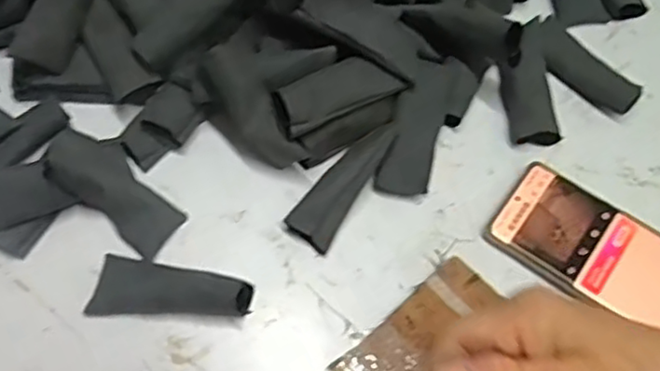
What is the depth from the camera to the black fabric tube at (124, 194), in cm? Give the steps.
Edges: (53, 139), (170, 236)
Actual span parallel to the image plane ≈ 10.9 cm
Apparent span = √((170 − 53)² + (236 − 139)²) = 152 px
Focal length ≈ 670 px
Depth = focal length × actual span / apparent span = 670 × 10.9 / 152 = 48.0 cm
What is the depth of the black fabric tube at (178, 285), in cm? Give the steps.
Edges: (95, 289), (253, 289)
Actual span parallel to the image plane ≈ 10.6 cm
Apparent span = 253 − 95 = 158 px
Depth = focal length × actual span / apparent span = 670 × 10.6 / 158 = 44.9 cm
